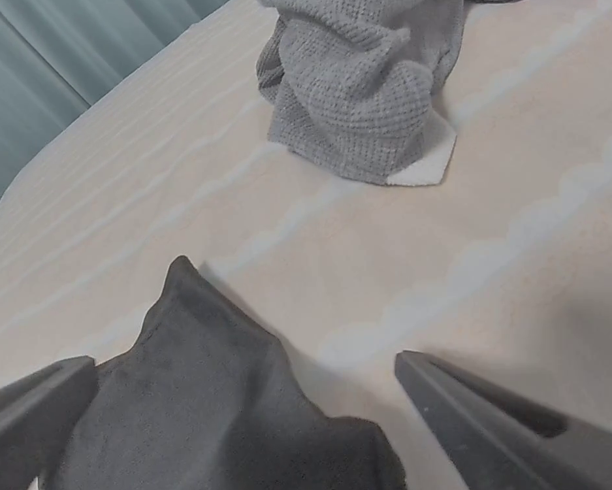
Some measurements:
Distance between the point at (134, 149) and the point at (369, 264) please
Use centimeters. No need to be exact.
~35 centimeters.
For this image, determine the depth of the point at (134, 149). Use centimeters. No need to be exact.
~37 centimeters.
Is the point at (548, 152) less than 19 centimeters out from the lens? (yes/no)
Yes.
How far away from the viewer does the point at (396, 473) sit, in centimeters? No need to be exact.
~9 centimeters.
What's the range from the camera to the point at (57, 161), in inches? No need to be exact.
~25 inches.
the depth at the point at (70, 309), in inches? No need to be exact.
~9 inches.
